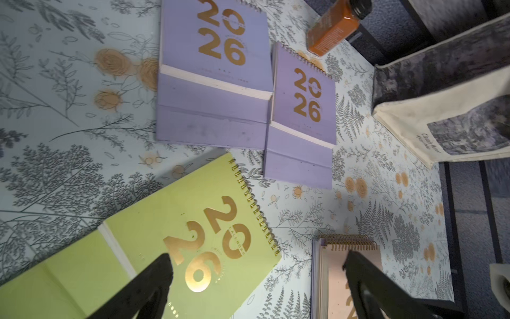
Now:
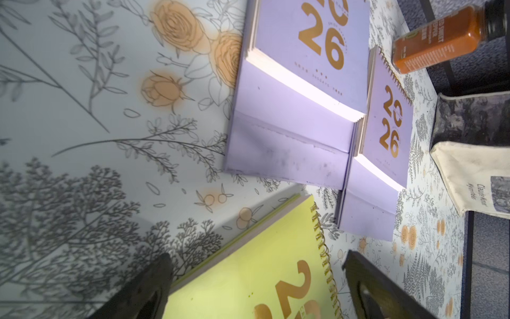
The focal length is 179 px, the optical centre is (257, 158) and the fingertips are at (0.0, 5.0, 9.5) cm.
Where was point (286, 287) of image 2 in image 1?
[214, 212]
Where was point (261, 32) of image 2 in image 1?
[166, 54]
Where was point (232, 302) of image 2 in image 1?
[168, 216]
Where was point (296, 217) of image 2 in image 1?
[216, 166]
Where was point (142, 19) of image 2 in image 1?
[89, 63]
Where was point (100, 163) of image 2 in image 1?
[76, 143]
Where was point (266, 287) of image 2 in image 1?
[195, 211]
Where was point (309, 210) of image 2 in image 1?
[227, 162]
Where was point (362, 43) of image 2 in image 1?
[262, 42]
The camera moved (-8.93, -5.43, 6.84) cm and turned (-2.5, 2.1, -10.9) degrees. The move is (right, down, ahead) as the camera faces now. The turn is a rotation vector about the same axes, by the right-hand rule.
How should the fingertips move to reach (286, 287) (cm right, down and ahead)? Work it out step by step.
In image 1: (214, 212)
Lens distortion: small
Without the rotation = (214, 212) rotated by (2.5, -2.1, 10.9) degrees = (199, 194)
Shift in y = 194 - 287 = -93 px
Pixels from centre = 194 - 158 = 36 px
Depth = (focal length · move down - pixels from centre · move ahead) / shift = (179 · (-5.43) - 36 · 6.84) / (-93) = (-971.97 - 246.24) / (-93) = -1218.21 / (-93) = 13.1 cm
Right of the camera ≈ 2.1 cm
Down from the camera ≈ 8.8 cm
From the fingertips = (right, down, depth) - fingertips = (2.1, 8.8, 13.1) - (0.0, 5.0, 9.5) = (2.1, 3.8, 3.6) cm
Between the fingers? no
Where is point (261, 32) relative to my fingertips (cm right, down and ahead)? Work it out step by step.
In image 1: (166, 54)
Lens distortion: small
Without the rotation = (166, 54) rotated by (2.5, -2.1, 10.9) degrees = (178, 24)
Shift in x = 178 - 261 = -83 px
Pixels from centre = 178 - 257 = -79 px
Depth = (focal length · move right - pixels from centre · move ahead) / shift = (179 · (-8.93) - (-79) · 6.84) / (-83) = (-1598.47 - (-540.36)) / (-83) = -1058.11 / (-83) = 12.7 cm
Right of the camera ≈ 0.3 cm
Down from the camera ≈ -8.3 cm
From the fingertips = (right, down, depth) - fingertips = (0.3, -8.3, 12.7) - (0.0, 5.0, 9.5) = (0.3, -13.3, 3.2) cm
Between the fingers? no
